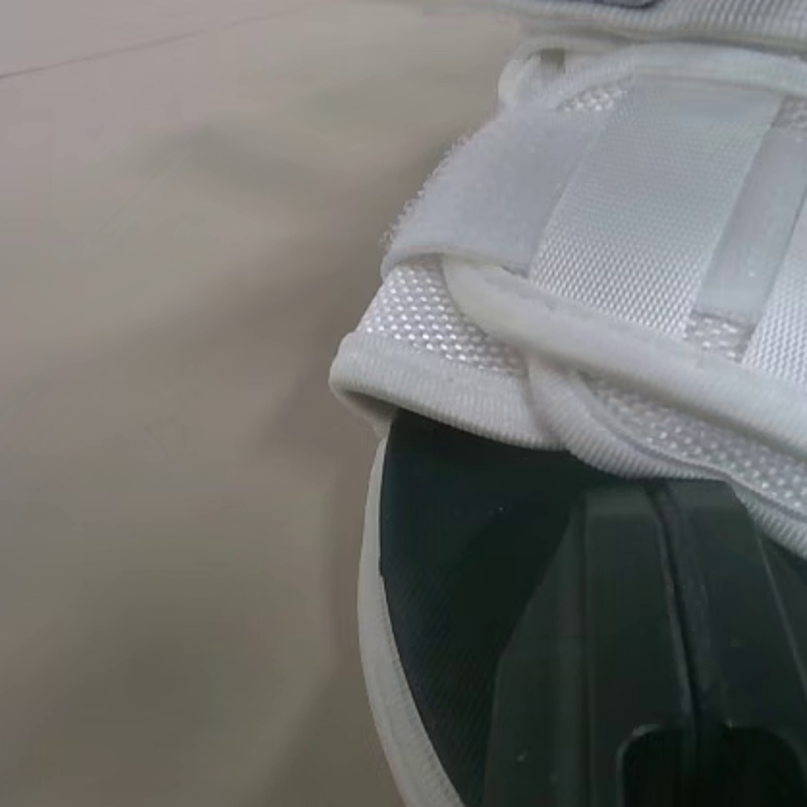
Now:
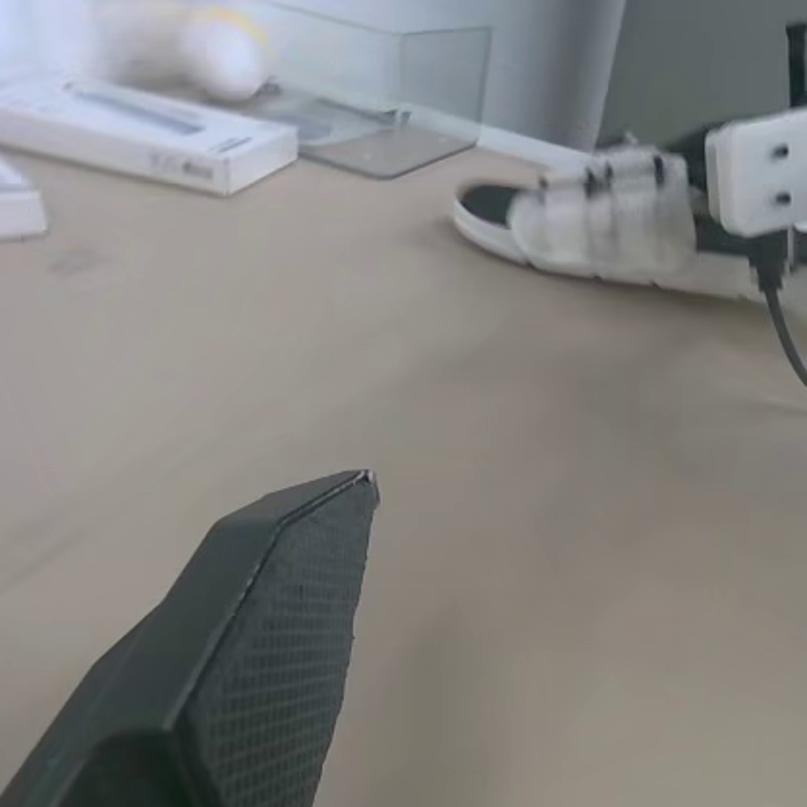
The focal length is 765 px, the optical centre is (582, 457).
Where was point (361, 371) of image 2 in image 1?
out of view
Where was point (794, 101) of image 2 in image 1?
out of view
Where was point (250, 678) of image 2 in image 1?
on the gripper
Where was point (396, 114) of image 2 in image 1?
out of view
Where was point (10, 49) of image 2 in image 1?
out of view
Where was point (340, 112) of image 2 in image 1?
out of view
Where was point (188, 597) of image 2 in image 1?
on the gripper
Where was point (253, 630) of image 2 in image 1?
on the gripper
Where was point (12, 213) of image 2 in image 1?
out of view
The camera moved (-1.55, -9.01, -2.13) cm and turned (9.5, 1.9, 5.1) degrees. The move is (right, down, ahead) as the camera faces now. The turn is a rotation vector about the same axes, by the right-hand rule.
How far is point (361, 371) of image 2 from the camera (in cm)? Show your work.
Same point in image 1: out of view, so can't triangulate
Depth ~ 32.2 cm
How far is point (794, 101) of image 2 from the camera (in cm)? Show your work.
Same point in image 1: out of view, so can't triangulate
Depth ~ 35.9 cm
